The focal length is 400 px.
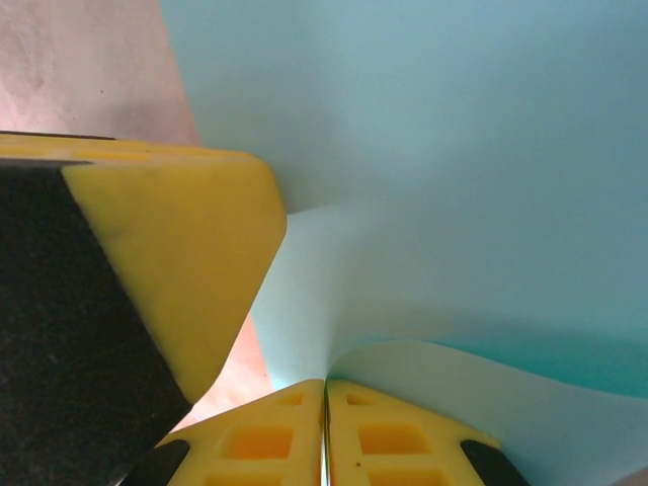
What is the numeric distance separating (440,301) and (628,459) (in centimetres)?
3.5

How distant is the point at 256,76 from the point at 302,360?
6.5cm

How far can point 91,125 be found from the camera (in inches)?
4.84

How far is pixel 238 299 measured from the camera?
68 millimetres

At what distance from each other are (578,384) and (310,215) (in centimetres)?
5.5

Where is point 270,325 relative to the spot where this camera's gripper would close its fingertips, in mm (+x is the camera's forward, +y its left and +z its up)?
(7, 14, 16)

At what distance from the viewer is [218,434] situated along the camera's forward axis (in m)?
0.066

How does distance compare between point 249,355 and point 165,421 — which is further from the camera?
point 249,355

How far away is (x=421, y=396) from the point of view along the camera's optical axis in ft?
0.254

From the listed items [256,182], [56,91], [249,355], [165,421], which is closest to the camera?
[165,421]

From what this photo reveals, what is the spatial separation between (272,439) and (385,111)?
60 mm

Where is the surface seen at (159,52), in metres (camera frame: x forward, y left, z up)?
(0.094, 0.039, 0.047)

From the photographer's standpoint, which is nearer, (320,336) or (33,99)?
(320,336)

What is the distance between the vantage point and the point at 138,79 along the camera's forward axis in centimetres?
10.2

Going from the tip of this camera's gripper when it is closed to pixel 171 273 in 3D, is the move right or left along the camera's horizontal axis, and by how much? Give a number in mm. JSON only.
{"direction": "left", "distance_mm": 21}

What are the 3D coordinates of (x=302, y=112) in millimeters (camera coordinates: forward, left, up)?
(75, 4, 25)

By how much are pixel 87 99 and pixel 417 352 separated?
0.119 meters

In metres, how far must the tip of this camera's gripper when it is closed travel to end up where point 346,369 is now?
0.011

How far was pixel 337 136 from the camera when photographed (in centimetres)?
7.3

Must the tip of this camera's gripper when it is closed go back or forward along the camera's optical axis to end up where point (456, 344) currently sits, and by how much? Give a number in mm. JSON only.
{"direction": "back", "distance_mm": 22}

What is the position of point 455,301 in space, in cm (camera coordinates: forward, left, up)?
(6.9, -2.3, -0.9)

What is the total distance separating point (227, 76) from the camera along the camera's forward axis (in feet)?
0.275

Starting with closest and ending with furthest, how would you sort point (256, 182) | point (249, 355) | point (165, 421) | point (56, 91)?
point (165, 421), point (256, 182), point (249, 355), point (56, 91)

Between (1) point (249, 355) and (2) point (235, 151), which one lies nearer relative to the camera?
(2) point (235, 151)

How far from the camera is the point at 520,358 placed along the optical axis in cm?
6.5

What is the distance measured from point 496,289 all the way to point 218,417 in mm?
53

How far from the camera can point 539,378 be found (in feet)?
0.209
